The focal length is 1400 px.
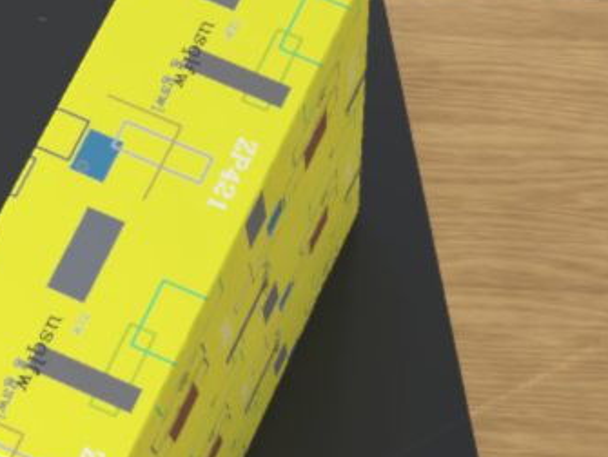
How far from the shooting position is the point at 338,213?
546 mm

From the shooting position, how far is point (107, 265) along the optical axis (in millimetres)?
369

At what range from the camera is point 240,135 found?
37.9cm

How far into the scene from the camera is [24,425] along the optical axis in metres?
0.357

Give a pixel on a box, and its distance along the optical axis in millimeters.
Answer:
(164, 233), 372 millimeters

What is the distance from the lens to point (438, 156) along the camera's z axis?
613 millimetres
